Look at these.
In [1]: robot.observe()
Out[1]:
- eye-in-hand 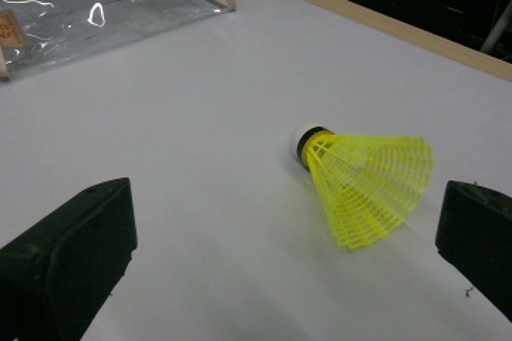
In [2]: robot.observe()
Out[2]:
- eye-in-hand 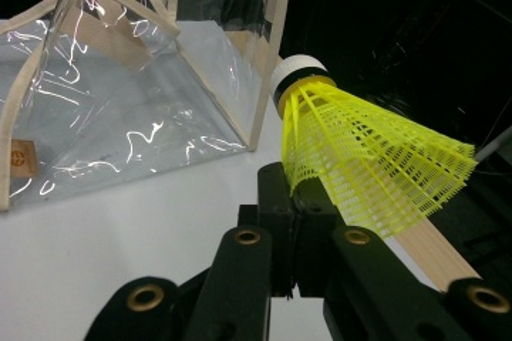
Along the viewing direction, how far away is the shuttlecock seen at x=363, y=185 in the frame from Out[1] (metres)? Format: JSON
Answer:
{"estimate_m": 0.189}
